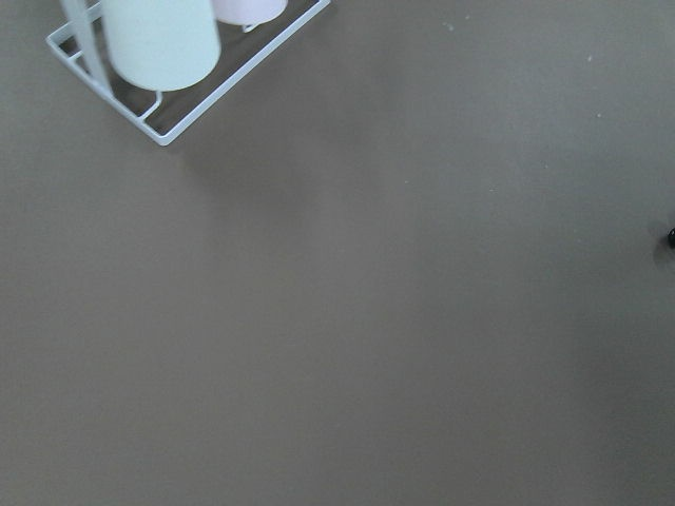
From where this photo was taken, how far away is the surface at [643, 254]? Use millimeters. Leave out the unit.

384

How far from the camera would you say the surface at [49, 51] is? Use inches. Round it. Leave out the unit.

14

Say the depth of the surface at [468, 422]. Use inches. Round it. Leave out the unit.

13

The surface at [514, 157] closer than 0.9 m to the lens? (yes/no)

Yes

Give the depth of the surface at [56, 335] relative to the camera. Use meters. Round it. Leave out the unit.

0.31

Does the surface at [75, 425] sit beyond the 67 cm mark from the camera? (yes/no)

No

